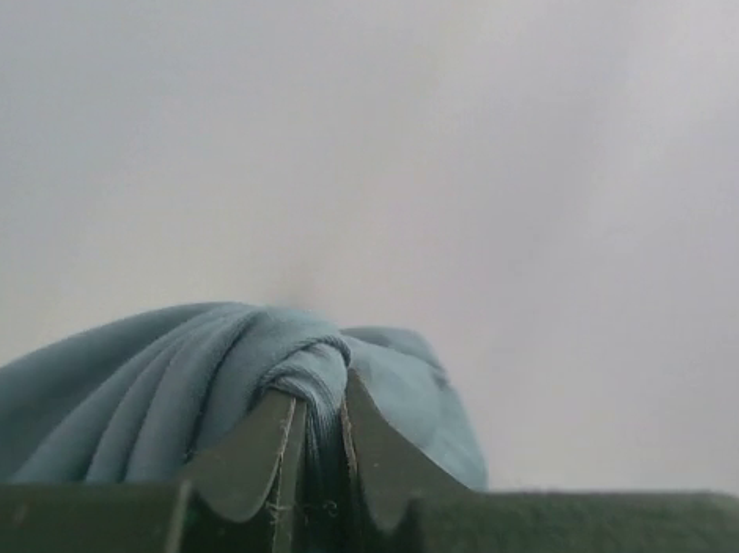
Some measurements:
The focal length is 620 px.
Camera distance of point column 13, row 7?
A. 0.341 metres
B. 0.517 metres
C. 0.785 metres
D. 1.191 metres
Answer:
A
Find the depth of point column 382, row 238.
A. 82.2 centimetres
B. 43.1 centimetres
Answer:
A
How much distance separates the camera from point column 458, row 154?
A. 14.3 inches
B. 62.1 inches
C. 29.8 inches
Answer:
C
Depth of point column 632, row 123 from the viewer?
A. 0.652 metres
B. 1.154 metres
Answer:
A
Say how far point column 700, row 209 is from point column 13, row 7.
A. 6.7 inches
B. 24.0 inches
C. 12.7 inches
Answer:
B
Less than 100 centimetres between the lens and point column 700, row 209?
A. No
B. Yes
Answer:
B
